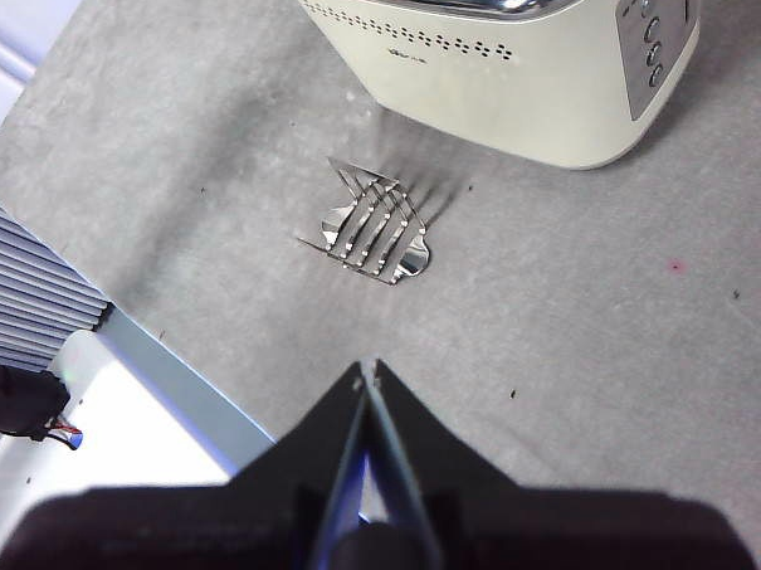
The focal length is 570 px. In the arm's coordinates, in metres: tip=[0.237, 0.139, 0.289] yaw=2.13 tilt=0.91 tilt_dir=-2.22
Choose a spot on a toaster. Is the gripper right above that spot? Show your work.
Toaster: at (550, 66)
Where the gripper would land: (554, 501)
Error right in the image ≈ 0.045 m
Error up in the image ≈ 0.204 m
Image right, in the arm's axes = (cos(yaw), sin(yaw)) = (cos(2.13), sin(2.13)) = (-0.531, 0.848)
Image up, in the arm's axes = (-sin(yaw), cos(yaw)) = (-0.848, -0.531)
Move = error right × image right + error up × image up = 0.045 × (-0.531, 0.848) + 0.204 × (-0.848, -0.531) = (-0.197, -0.070) m
Goal = tip + move = (0.237, 0.139) + (-0.197, -0.070) = (0.040, 0.069) m
Distance to move = √((-0.197)² + (-0.070)²) = 0.209 m
Lined up (within 0.02 m)? 0.209 ≥ 0.02, so no
